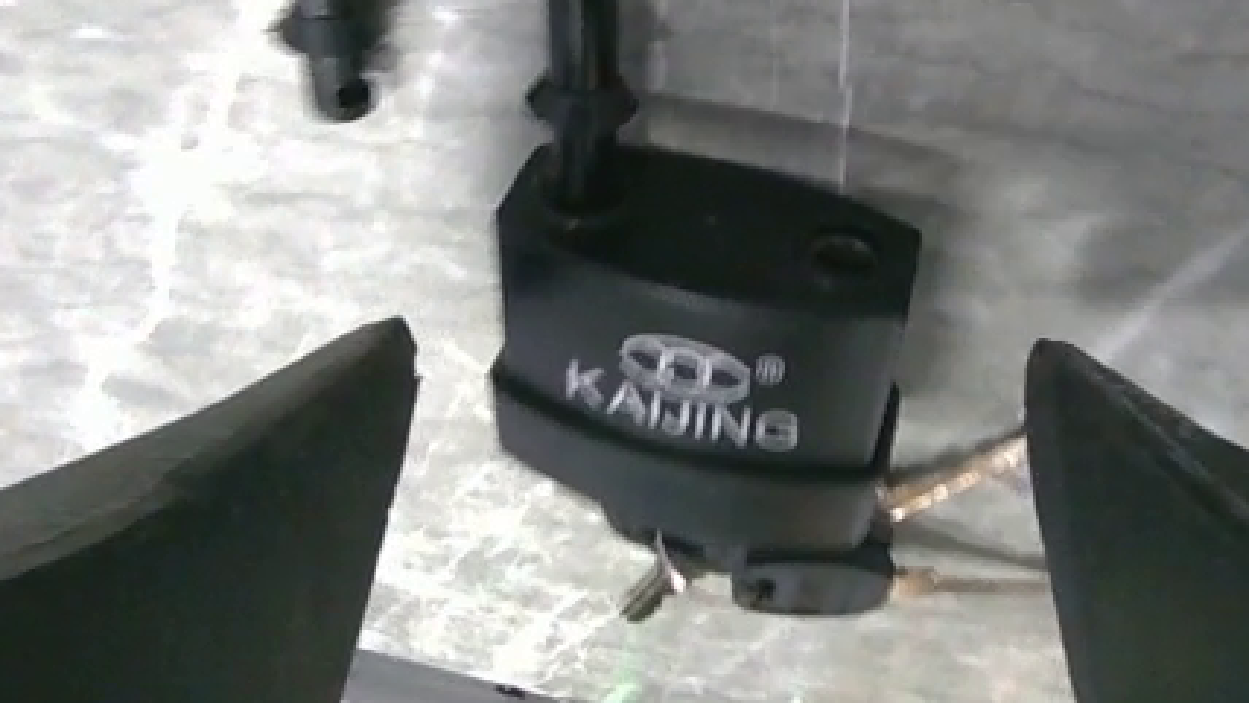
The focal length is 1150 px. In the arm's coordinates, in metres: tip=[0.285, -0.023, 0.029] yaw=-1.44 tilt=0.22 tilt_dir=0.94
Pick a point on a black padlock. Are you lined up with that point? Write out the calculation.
Black padlock: pixel (701, 304)
Spot straight below the gripper: (721, 358)
Error right in the picture ≈ -0.001 m
Error up in the picture ≈ 0.014 m
Picture right, in the arm's axes = (cos(yaw), sin(yaw)) = (cos(-1.44), sin(-1.44)) = (0.130, -0.991)
Picture up, in the arm's axes = (-sin(yaw), cos(yaw)) = (0.991, 0.130)
Move = error right * picture right + error up * picture up = -0.001 * (0.130, -0.991) + 0.014 * (0.991, 0.130) = (0.014, 0.003) m
New position = tip + move = (0.285, -0.023) + (0.014, 0.003) = (0.299, -0.020) m
Distance to move = sqrt(0.014^2 + 0.003^2) = 0.014 m
Lined up (within 0.02 m)? 0.014 < 0.02, so yes
